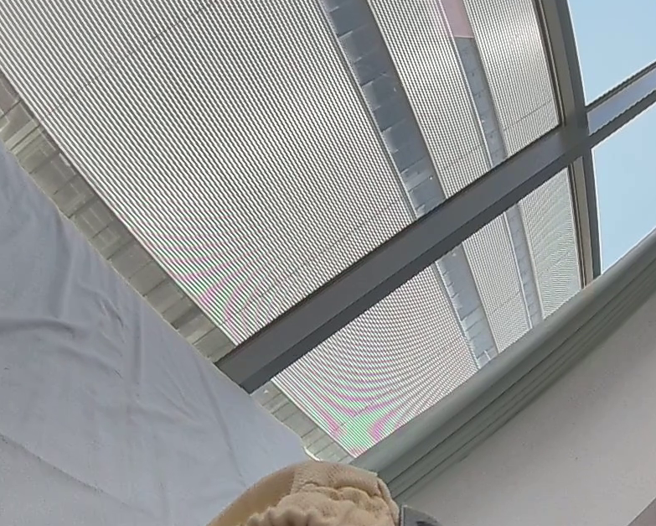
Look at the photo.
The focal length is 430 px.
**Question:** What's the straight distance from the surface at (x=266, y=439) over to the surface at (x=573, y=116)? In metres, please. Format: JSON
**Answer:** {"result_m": 1.68}

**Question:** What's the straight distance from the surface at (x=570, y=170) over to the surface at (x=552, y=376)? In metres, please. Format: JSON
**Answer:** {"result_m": 1.03}

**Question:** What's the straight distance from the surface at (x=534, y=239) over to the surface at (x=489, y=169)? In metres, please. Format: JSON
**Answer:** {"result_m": 0.41}

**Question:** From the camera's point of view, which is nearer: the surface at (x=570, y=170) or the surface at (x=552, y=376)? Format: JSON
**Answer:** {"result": "surface at (x=570, y=170)"}

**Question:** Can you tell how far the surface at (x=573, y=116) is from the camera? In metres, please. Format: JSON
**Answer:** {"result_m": 1.57}

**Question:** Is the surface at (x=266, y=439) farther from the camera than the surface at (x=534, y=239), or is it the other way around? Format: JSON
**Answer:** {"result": "surface at (x=534, y=239)"}

